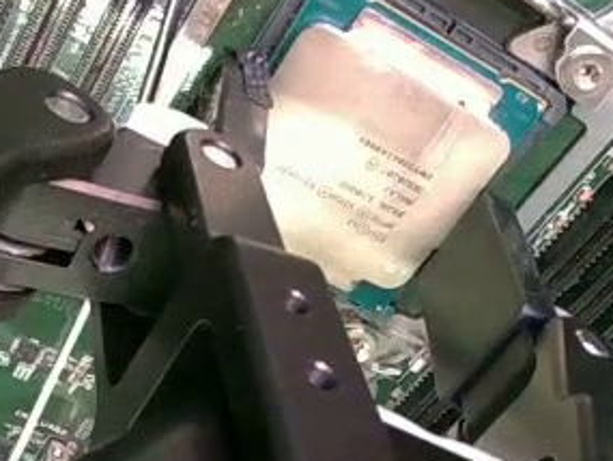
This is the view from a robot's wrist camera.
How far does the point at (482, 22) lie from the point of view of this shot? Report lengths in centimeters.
14.4cm.
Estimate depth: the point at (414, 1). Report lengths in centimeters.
14.1cm.
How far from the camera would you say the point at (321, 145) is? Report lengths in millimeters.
151mm.
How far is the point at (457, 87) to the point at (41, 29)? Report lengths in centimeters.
7.1cm.
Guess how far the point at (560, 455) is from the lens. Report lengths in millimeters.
99mm.
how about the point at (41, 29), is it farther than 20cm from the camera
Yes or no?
No.
